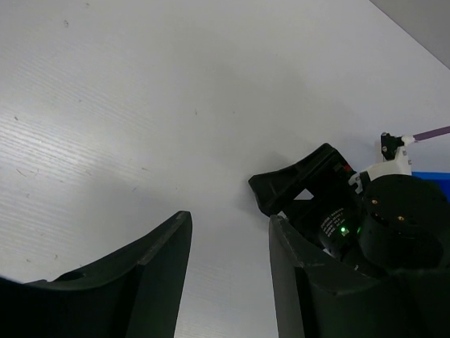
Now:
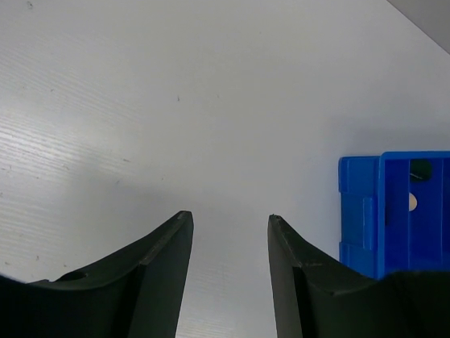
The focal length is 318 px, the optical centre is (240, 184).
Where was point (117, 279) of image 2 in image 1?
on the gripper
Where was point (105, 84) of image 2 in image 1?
[129, 97]
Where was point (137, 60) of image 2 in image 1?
[159, 75]
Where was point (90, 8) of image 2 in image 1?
[119, 27]
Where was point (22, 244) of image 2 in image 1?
[43, 243]
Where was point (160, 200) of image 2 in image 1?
[174, 208]
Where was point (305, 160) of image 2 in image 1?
hidden
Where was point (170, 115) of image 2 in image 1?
[187, 128]
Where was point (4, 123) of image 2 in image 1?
[35, 129]
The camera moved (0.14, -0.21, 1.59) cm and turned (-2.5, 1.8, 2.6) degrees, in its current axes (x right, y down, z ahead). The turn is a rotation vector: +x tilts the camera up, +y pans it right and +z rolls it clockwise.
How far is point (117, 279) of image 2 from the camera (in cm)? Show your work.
Same point in image 1: it moves with the camera, so can't triangulate
Estimated depth ≈ 7.1 cm
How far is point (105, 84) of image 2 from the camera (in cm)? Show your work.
Same point in image 1: (129, 97)
Lens distortion: small
With the camera's turn undone = (129, 97) rotated by (2.5, -1.8, -2.6) degrees = (112, 86)
Disparity in x = 112 − 105 = 7 px, too small to triangulate
Estimated depth ≈ 34.4 cm
